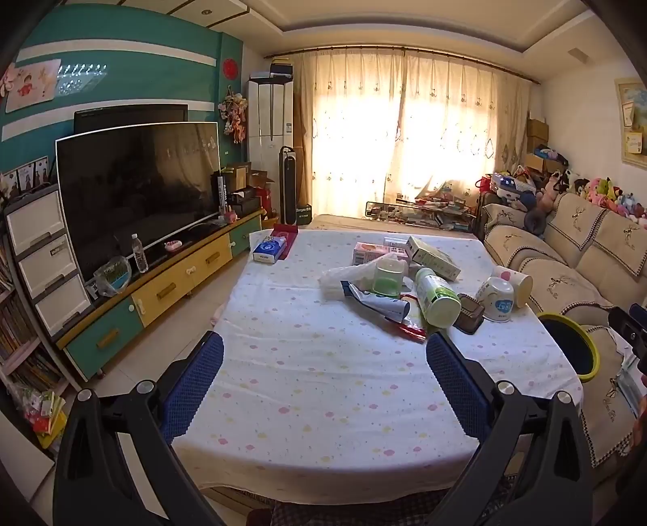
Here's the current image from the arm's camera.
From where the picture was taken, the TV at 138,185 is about forty-eight inches away.
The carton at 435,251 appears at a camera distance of nineteen inches.
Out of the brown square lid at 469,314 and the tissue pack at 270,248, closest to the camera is the brown square lid.
